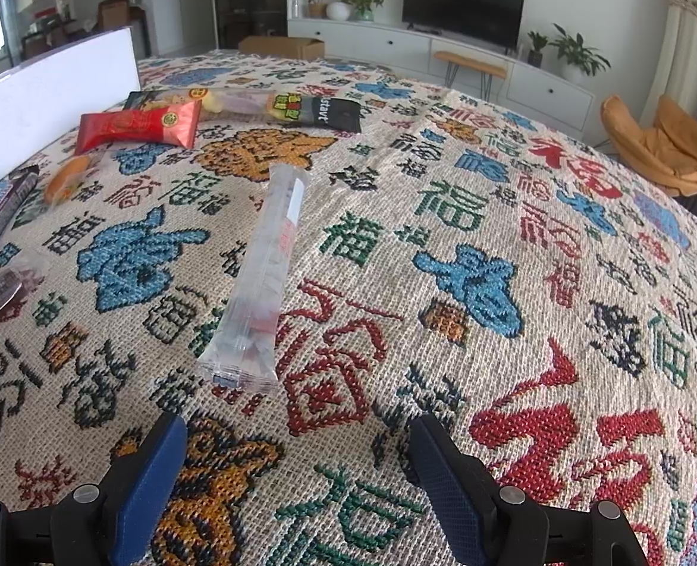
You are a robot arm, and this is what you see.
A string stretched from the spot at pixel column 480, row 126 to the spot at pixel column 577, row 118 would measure 96.2 inches.
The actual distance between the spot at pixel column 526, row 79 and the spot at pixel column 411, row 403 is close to 106.7 inches.
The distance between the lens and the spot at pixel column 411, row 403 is 5.0 inches.
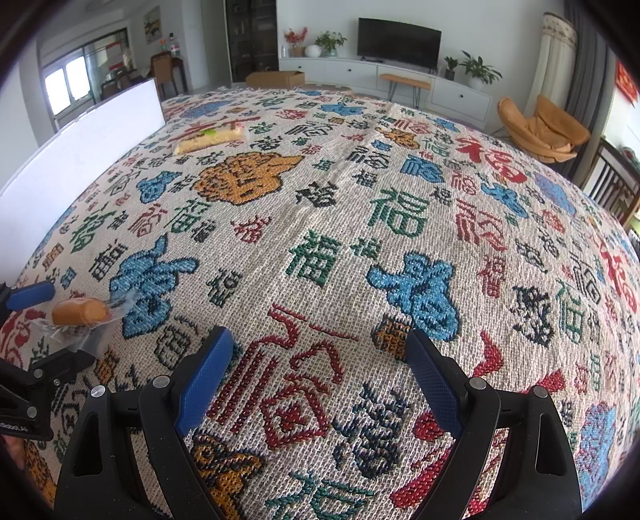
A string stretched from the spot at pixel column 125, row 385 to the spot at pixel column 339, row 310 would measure 5.1 inches.
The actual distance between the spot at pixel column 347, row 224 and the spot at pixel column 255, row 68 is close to 134.3 inches.
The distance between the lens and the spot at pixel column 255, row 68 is 92.8 inches.
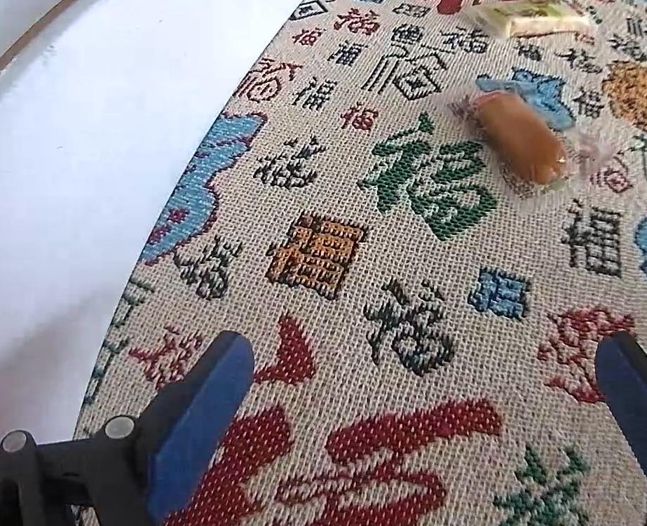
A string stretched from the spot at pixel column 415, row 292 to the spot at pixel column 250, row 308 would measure 2.5 inches.
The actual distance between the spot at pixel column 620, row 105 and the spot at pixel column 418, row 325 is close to 7.7 inches.
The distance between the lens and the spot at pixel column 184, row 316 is 6.5 inches.
